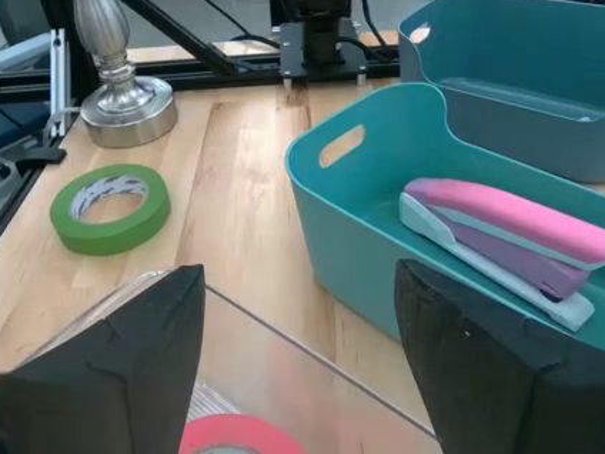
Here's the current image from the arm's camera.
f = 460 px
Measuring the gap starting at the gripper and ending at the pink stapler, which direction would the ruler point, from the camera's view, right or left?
right
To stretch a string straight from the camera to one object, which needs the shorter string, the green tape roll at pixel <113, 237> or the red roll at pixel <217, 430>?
the red roll
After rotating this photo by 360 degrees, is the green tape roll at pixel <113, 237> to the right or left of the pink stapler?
left
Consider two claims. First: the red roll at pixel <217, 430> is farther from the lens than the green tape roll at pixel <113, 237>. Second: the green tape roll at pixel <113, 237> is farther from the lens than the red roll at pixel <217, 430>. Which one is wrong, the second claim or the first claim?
the first claim
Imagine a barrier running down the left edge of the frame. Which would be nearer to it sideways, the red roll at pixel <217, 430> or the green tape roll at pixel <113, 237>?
the green tape roll
